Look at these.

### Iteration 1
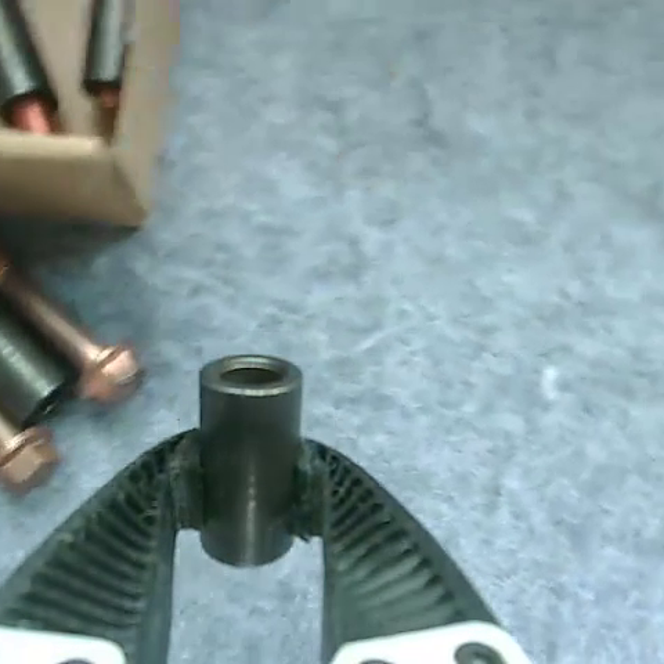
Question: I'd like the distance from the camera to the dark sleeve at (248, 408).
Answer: The dark sleeve at (248, 408) appears at a camera distance of 10.4 cm.


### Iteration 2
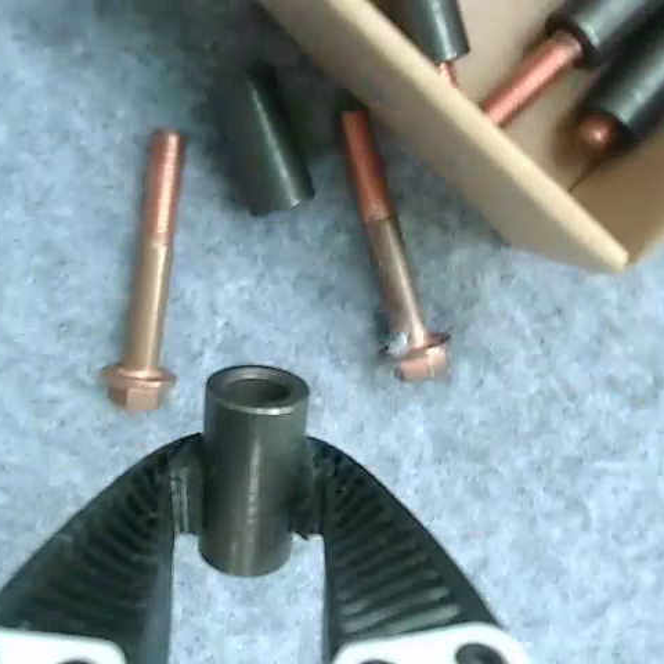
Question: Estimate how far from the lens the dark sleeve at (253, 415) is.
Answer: The dark sleeve at (253, 415) has a depth from the camera of 10.5 cm.

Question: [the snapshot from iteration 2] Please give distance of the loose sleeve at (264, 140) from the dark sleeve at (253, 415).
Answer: A string stretched from the loose sleeve at (264, 140) to the dark sleeve at (253, 415) would measure 7.7 cm.

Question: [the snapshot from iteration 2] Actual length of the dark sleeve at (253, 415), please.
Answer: The true length of the dark sleeve at (253, 415), not its pixel size, is 3.8 cm.

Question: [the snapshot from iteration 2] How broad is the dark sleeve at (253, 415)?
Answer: To fit around the dark sleeve at (253, 415), the fingers should spread 1.8 cm.

